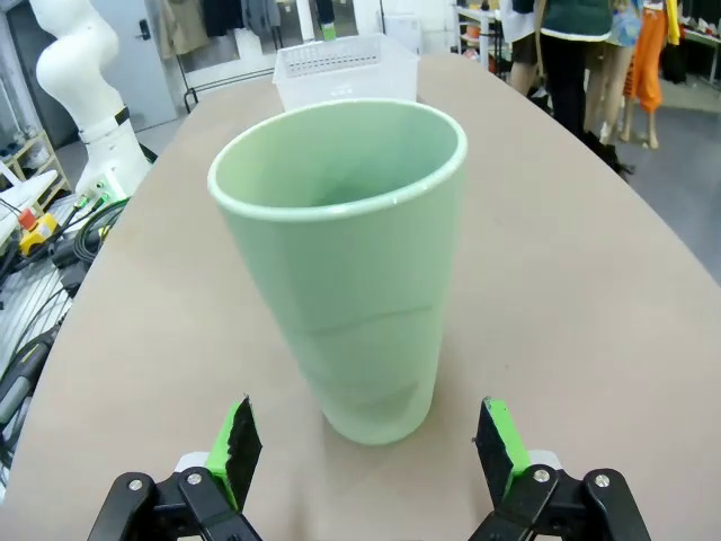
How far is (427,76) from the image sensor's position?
2.243 feet

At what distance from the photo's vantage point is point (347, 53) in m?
0.728

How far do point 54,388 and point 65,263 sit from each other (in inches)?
19.46

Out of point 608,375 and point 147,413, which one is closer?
point 608,375

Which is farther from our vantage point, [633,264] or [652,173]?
[652,173]

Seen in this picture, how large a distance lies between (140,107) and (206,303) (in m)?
3.889

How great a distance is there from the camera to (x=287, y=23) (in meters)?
3.144

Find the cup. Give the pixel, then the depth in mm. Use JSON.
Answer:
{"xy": [348, 271], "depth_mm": 115}

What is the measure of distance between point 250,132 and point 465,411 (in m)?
0.187

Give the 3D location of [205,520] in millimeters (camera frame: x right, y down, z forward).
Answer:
(-36, 53, 78)

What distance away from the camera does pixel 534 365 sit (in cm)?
24.1

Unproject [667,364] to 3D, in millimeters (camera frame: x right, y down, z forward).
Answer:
(208, 55, 222)

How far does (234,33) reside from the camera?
10.346 ft

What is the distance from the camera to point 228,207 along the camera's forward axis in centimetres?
11.0

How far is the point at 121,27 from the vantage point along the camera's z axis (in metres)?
2.627

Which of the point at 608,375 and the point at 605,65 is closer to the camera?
the point at 608,375

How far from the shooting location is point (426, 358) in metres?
0.169

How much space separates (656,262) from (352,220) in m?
0.315

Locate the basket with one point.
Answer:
[346, 62]
